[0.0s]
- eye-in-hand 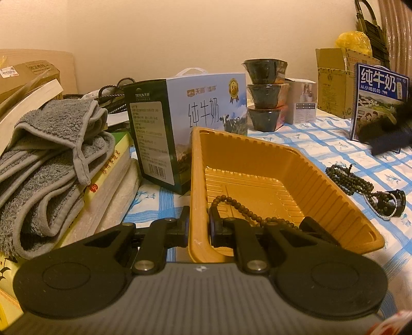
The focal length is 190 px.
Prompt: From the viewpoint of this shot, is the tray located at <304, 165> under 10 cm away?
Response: no

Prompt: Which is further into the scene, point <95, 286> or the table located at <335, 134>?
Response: the table located at <335, 134>

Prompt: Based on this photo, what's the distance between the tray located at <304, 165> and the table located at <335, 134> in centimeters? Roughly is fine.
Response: 44 cm

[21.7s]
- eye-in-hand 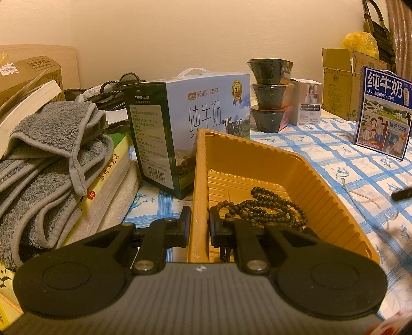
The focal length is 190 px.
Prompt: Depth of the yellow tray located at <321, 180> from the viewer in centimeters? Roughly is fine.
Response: 25 cm

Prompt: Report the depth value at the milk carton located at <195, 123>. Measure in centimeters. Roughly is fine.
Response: 32 cm

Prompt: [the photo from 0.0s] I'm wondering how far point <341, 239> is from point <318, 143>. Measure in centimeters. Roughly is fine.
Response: 41 cm

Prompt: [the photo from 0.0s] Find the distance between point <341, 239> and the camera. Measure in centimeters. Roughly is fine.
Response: 18 cm

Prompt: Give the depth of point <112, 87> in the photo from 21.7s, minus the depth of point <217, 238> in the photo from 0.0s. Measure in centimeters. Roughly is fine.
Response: 67 cm

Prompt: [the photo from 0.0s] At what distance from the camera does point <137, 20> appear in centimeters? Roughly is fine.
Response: 93 cm

